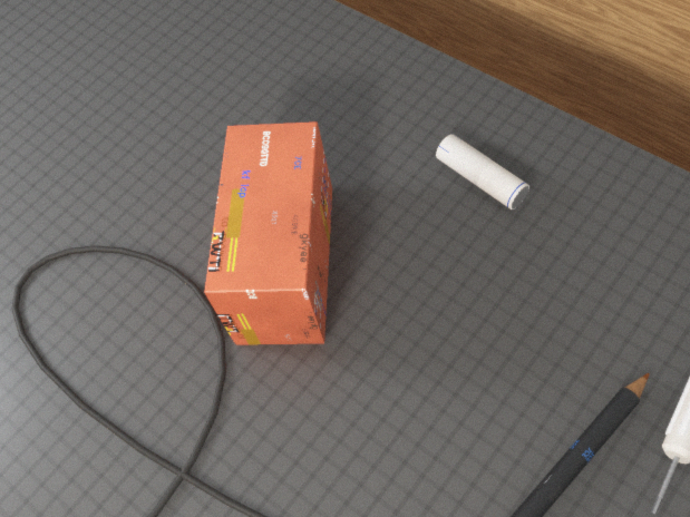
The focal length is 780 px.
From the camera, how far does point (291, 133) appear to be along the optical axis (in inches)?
19.99

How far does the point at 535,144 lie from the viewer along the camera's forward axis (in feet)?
1.90

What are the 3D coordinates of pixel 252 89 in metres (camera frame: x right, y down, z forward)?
(-0.076, -0.139, 0.637)

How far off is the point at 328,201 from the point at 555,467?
9.25 inches

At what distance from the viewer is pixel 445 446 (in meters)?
0.47

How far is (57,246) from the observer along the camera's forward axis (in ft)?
1.91

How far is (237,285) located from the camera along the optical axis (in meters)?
0.46

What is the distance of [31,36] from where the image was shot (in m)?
0.70

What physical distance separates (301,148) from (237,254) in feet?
0.28

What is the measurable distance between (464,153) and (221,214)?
0.18 metres

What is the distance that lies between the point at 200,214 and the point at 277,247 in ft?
0.45

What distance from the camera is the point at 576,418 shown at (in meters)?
0.47

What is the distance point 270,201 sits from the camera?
48.3 cm

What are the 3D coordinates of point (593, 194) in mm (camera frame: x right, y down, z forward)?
(177, -46, 551)

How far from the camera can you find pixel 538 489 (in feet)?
1.46

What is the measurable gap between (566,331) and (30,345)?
14.29 inches

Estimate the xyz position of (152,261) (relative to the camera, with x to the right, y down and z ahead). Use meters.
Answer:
(-0.139, 0.002, 0.561)
